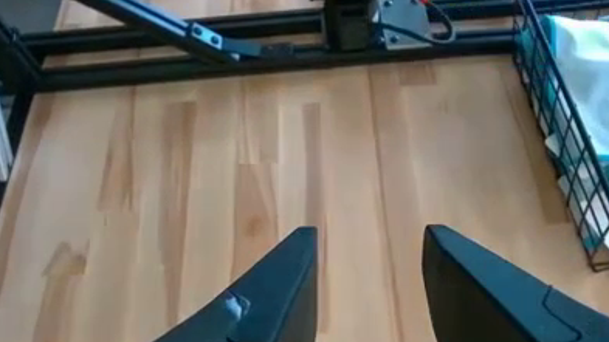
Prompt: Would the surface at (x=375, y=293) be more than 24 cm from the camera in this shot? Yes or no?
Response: Yes

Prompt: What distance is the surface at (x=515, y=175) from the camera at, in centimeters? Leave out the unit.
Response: 46

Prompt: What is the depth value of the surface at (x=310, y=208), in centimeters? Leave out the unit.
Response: 47

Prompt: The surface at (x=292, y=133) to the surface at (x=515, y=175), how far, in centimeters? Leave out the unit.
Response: 22

